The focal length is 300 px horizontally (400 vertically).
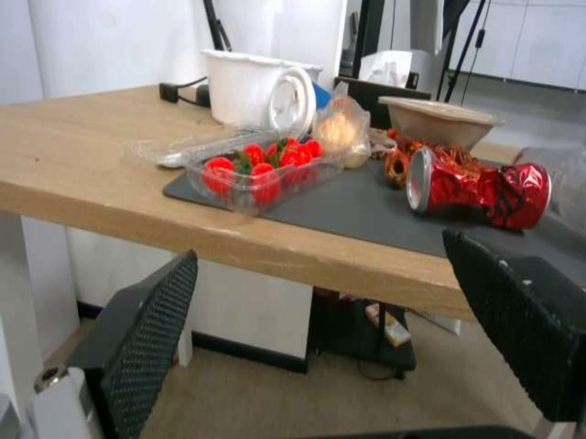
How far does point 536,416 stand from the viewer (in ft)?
3.573

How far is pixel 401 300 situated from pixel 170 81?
83.3cm

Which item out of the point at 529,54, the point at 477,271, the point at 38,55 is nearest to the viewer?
the point at 477,271

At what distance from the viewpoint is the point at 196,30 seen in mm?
791

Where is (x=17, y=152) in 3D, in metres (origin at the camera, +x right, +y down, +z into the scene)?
(-0.283, -0.056, 0.302)

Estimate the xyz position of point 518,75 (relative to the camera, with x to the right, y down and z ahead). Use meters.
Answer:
(1.699, -0.850, 2.210)

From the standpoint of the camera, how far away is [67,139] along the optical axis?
1.154 feet

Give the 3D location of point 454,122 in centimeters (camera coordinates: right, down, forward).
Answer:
(25.2, -12.0, 45.9)

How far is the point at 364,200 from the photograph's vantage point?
1.049 ft

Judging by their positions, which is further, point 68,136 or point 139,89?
point 139,89

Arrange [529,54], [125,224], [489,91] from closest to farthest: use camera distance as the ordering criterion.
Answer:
[125,224], [529,54], [489,91]

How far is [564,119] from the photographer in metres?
2.553

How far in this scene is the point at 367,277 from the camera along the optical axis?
22.2 cm

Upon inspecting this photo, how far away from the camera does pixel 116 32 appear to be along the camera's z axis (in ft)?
2.684

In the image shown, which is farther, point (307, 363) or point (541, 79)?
point (541, 79)

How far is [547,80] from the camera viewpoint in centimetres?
219.4

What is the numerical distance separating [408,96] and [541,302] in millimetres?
667

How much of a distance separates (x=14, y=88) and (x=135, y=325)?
1.020 meters

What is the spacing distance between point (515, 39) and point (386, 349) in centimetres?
213.0

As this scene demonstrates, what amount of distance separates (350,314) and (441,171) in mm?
1036

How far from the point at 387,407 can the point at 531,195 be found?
2.984 feet

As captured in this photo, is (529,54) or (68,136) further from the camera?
(529,54)

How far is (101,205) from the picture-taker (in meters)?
0.241
